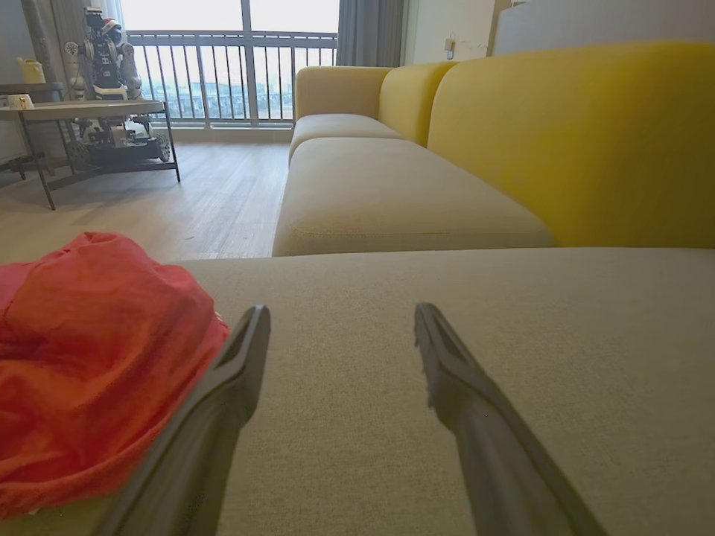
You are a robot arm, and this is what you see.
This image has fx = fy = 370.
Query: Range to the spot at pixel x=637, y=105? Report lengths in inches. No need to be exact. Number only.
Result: 24
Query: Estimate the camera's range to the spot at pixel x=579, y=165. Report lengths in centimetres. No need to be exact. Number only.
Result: 70
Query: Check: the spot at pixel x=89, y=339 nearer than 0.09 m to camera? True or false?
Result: false
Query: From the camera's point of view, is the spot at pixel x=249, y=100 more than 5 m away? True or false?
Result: false
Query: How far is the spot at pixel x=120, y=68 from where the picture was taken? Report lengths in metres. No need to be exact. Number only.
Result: 2.05
